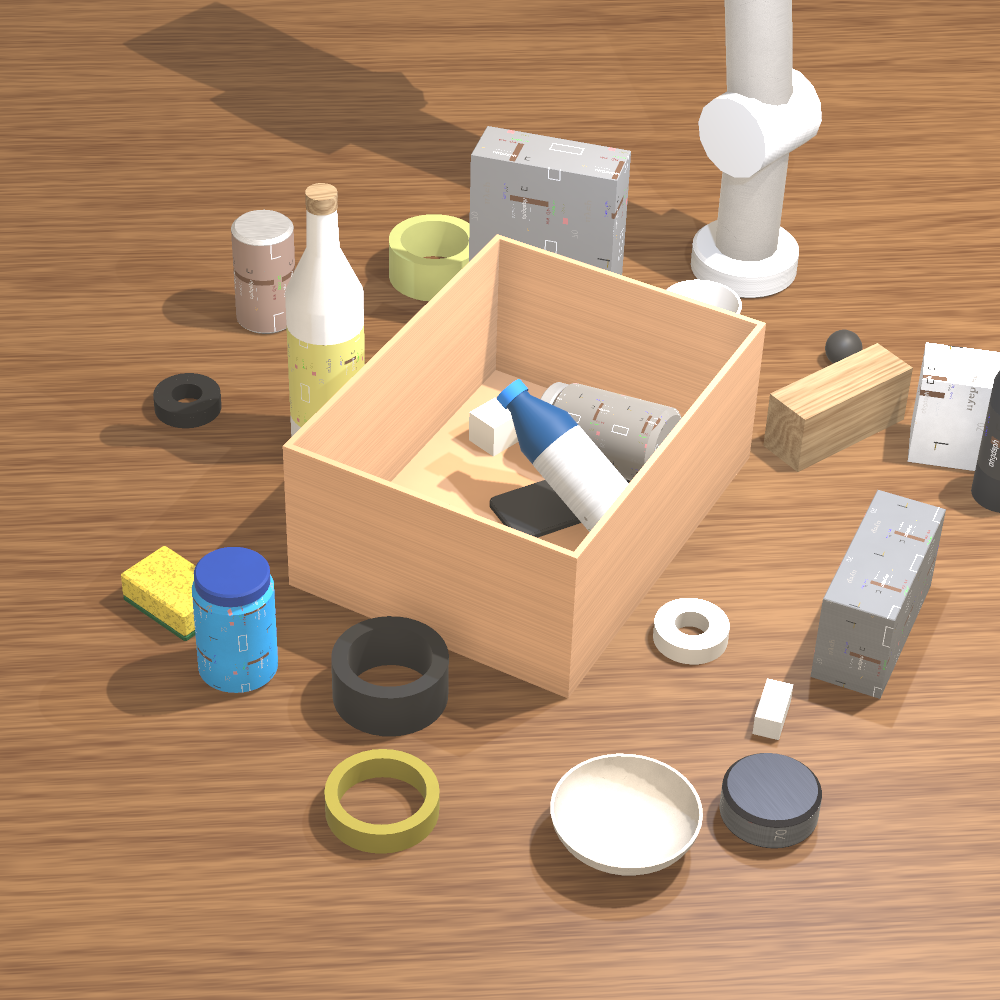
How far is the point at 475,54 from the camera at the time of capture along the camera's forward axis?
294.5 cm

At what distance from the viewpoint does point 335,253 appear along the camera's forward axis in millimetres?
2170

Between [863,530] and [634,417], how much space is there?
263 mm

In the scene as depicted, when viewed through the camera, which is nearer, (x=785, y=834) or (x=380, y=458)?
(x=785, y=834)

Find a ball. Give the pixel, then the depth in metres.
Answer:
(842,345), 2.423 metres

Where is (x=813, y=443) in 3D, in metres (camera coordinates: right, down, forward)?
(0.317, -0.057, 2.301)

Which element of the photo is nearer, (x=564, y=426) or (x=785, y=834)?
(x=785, y=834)

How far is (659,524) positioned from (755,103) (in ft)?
1.761

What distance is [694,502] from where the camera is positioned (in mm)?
2206

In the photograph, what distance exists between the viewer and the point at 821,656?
2.065 meters

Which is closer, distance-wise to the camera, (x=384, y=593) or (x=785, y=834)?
(x=785, y=834)

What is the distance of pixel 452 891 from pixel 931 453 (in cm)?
74.5

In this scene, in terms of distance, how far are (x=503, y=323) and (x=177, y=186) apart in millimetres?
526

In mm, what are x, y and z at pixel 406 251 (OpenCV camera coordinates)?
(-103, -275, 2512)

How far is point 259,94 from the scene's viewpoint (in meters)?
2.855

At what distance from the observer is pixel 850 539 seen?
223.5 cm

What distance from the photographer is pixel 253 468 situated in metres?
2.295

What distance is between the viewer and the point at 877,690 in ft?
6.763
